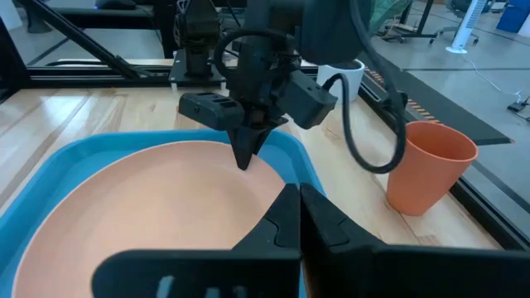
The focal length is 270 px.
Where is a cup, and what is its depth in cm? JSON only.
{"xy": [427, 158], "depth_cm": 28.5}
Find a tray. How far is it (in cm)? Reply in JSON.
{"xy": [85, 156], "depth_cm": 39.5}
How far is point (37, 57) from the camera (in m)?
2.520
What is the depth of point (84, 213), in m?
0.278
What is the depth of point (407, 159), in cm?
30.7
